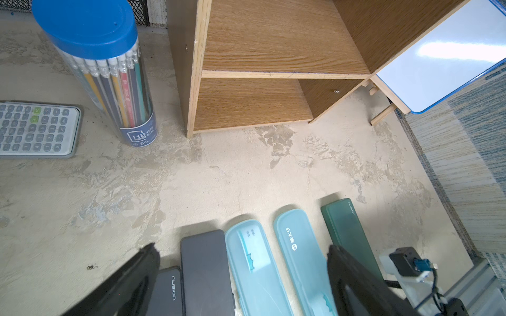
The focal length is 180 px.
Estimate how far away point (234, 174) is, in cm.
35.3
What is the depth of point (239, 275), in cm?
28.2
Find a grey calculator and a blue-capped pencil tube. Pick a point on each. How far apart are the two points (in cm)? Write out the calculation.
Grey calculator: at (35, 128), depth: about 26.3 cm
Blue-capped pencil tube: at (104, 82), depth: about 17.1 cm
Offset in the image plane: about 17.9 cm
Depth offset = 26.3 - 17.1 = 9.2 cm
Straight-line distance = sqrt(offset in the image plane^2 + depth offset^2) = sqrt(17.9^2 + 9.2^2) = 20.1 cm
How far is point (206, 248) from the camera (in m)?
0.272
